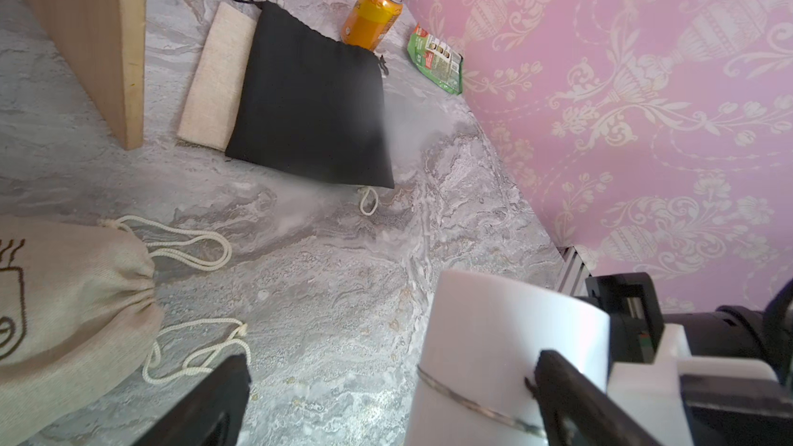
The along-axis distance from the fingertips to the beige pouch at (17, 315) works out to 71 mm.
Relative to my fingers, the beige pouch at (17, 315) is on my left.
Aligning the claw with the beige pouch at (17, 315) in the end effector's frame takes 218 mm to the left and 58 mm down.
